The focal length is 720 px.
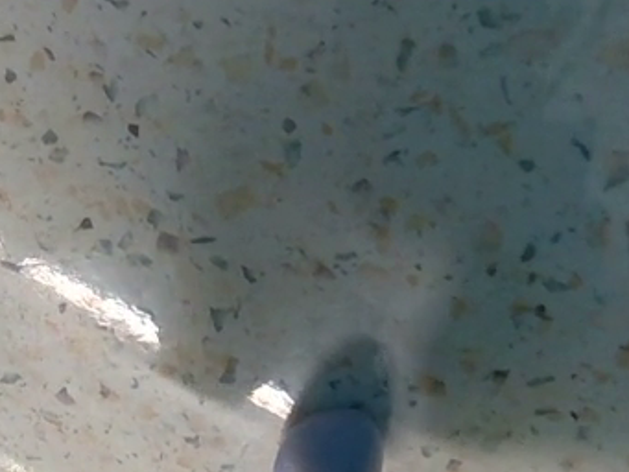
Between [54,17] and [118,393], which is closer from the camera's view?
[54,17]

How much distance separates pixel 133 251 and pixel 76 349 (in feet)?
0.064

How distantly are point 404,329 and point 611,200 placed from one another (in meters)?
0.030

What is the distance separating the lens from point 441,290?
0.309ft

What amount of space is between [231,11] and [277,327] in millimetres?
42

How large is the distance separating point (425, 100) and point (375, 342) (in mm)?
33

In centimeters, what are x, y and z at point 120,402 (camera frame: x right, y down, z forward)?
(-3.0, 2.5, 10.8)

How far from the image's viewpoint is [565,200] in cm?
8.8

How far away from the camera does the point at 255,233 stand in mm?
94

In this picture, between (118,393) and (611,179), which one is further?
(118,393)

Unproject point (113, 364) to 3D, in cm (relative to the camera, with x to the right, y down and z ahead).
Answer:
(-3.0, 1.9, 10.5)

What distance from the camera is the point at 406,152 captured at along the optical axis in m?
0.088

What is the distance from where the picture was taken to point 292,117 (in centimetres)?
8.8

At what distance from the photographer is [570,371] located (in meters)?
0.097

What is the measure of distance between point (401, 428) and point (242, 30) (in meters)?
0.059

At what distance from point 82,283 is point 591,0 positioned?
0.240 ft

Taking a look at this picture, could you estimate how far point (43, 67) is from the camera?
0.089 meters

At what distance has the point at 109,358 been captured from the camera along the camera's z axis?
0.105 metres

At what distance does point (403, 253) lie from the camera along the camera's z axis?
9.3 cm

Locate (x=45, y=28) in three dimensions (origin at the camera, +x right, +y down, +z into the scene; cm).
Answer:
(-3.3, -2.6, 8.7)
